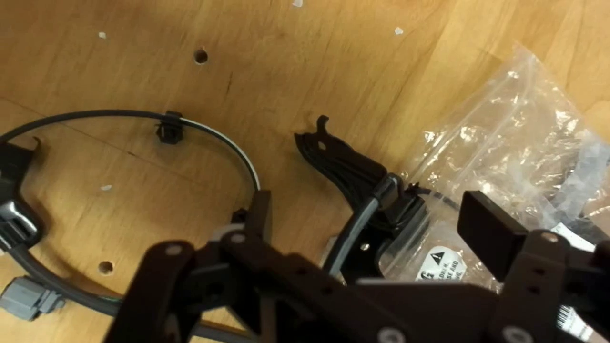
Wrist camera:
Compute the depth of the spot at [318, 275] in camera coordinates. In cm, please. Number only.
8.9

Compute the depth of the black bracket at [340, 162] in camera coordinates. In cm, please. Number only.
24.0

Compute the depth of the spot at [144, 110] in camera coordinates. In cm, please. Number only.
24.8

